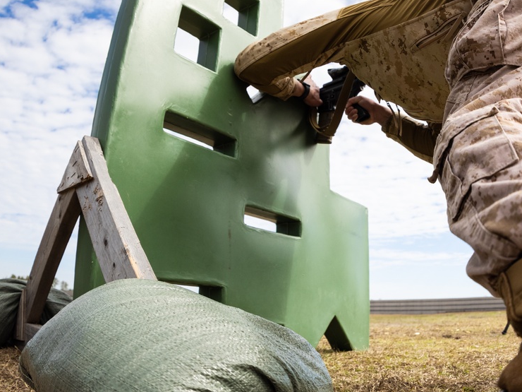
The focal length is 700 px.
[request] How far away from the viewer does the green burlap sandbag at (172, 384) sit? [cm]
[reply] approx. 87.0 centimeters
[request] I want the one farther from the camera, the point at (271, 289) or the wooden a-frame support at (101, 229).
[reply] the point at (271, 289)
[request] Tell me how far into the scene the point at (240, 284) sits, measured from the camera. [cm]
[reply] approx. 196.7 centimeters
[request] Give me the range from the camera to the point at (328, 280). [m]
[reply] approx. 2.299 meters
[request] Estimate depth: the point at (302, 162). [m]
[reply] approx. 2.221 meters
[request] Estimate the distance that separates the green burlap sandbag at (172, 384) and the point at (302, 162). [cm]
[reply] approx. 141.4 centimeters
